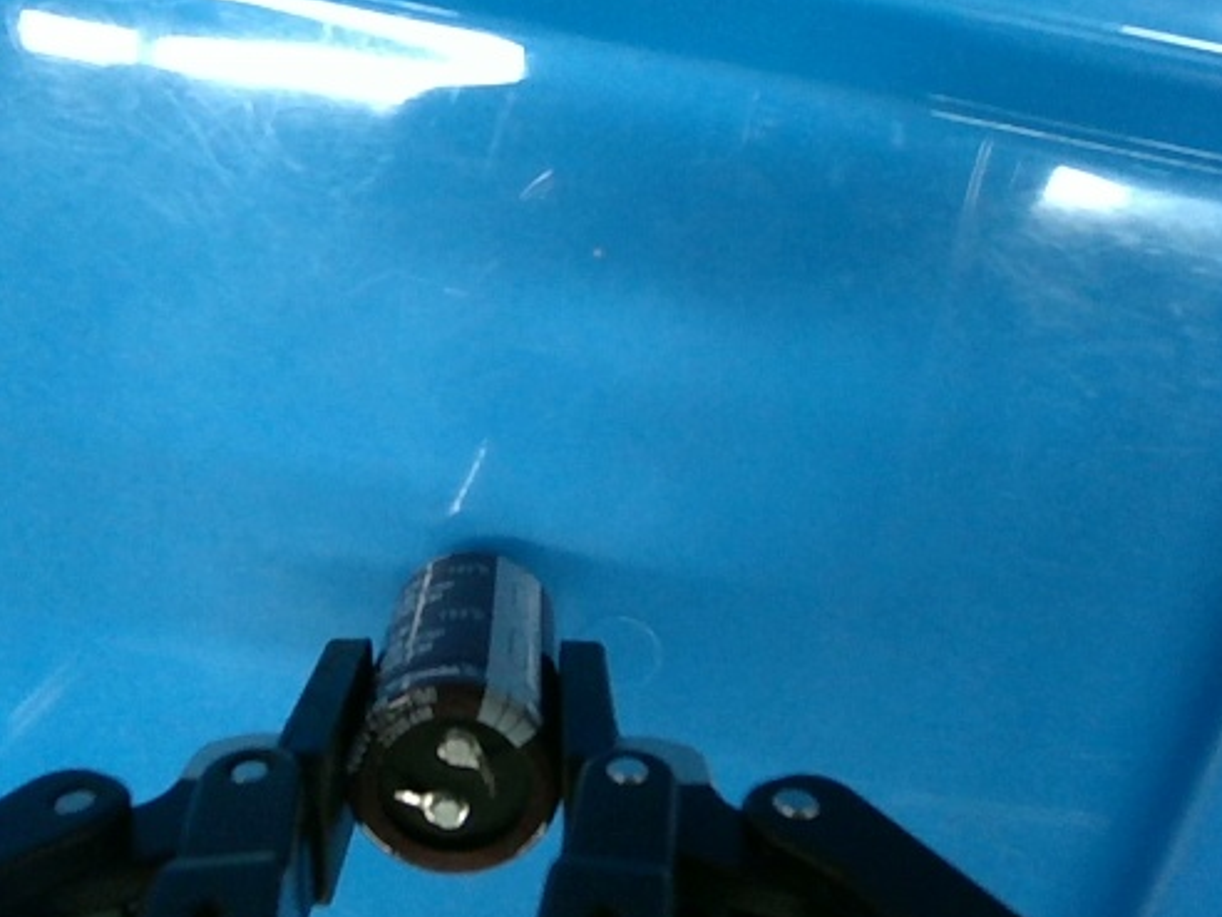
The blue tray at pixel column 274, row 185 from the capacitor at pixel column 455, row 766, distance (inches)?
3.9 inches

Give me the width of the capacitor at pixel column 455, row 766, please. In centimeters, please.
2.4 centimeters

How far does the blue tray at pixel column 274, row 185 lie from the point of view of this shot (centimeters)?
16.6 centimeters

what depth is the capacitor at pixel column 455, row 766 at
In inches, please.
4.9 inches

